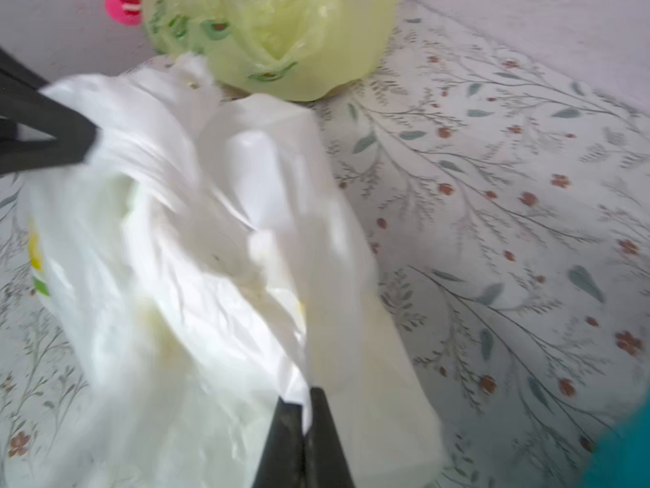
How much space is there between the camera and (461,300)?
281 mm

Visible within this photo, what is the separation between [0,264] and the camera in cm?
30.9

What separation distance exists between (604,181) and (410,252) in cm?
20.6

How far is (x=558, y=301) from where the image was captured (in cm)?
28.0

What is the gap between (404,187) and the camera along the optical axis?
336mm

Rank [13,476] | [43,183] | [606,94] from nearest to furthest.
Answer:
[43,183] < [13,476] < [606,94]

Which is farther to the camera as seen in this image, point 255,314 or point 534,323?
point 534,323

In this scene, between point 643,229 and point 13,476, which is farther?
point 643,229

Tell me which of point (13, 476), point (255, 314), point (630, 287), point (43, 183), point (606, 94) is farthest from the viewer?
point (606, 94)

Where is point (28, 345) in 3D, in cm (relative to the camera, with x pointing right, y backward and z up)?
(-26.2, -27.2, -8.3)

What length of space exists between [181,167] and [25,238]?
0.335m

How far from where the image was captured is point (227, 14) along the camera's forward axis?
0.301 metres

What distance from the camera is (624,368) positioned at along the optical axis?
0.256 metres

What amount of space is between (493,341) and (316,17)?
0.284 metres

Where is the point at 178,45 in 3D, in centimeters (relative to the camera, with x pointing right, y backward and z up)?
(-16.0, -33.0, 20.2)

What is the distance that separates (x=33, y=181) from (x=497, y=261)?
32.2 centimetres

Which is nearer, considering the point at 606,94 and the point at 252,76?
the point at 252,76

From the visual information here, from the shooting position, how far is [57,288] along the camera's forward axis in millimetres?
140

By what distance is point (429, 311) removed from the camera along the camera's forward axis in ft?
0.910

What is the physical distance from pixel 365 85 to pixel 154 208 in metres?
0.362

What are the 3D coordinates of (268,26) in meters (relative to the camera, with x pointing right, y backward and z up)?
(-0.058, -0.311, 0.204)

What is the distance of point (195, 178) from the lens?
122mm

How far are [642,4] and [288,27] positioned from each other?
371mm
